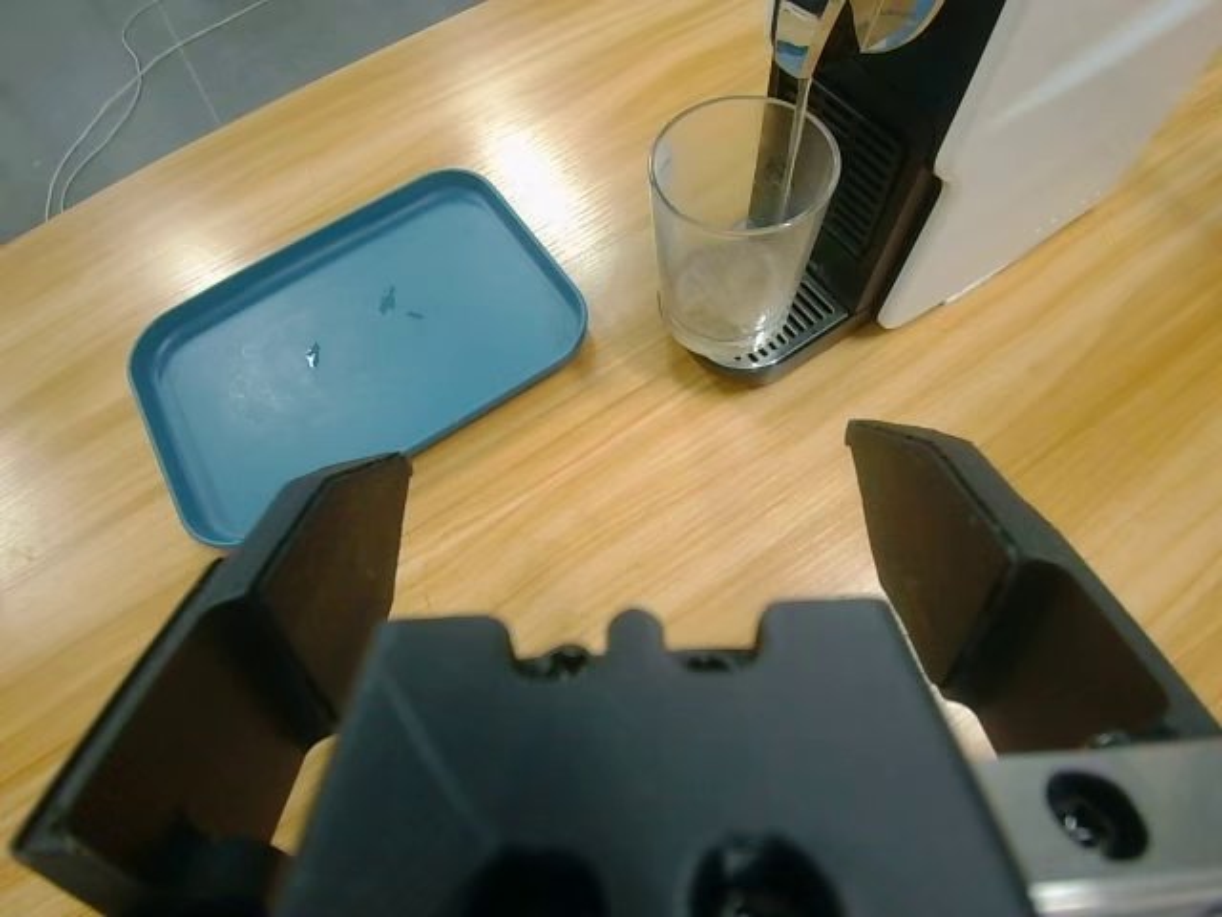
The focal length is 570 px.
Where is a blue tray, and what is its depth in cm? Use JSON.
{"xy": [396, 323], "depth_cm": 33.1}
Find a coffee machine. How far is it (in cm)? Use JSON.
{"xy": [999, 115], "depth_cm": 18.9}
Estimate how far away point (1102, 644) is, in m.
0.064
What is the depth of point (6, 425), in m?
0.327
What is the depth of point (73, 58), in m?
1.767
